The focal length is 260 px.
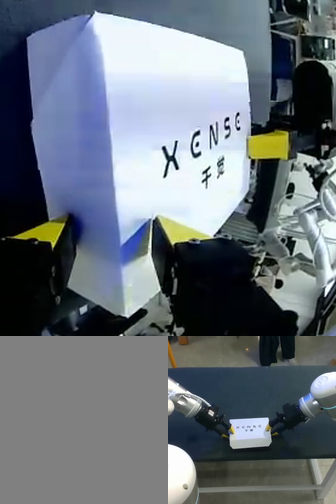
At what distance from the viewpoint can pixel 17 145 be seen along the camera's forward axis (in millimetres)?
100

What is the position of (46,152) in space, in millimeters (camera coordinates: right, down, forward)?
(-53, -6, 103)

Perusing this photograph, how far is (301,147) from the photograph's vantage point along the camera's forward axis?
9.13 inches

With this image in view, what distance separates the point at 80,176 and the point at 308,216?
151.3 cm

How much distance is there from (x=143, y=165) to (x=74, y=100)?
4.0 centimetres

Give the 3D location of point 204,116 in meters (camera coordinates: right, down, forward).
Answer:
(0.022, -0.031, 0.152)

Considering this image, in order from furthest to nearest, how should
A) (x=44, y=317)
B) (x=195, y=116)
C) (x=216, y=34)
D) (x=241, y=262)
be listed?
1. (x=216, y=34)
2. (x=195, y=116)
3. (x=241, y=262)
4. (x=44, y=317)

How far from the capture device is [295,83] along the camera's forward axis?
27.7 cm

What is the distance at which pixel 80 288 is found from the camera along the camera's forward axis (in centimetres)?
12.6

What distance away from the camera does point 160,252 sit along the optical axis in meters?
0.11

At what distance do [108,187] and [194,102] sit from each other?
0.07 metres

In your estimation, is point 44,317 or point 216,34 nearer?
point 44,317

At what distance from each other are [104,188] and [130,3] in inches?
4.75

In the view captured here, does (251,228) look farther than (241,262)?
Yes

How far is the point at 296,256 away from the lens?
1.57m

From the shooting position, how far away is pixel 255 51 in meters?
0.44

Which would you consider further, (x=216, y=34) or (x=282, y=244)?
(x=282, y=244)

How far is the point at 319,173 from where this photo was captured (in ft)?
4.31

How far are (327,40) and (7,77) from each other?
4588 millimetres

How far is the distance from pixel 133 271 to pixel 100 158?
60 millimetres

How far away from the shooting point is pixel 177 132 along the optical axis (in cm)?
12.9

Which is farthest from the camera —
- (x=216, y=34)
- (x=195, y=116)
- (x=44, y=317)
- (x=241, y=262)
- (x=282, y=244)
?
(x=282, y=244)

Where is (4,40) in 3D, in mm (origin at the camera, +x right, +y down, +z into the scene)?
(-67, -52, 81)
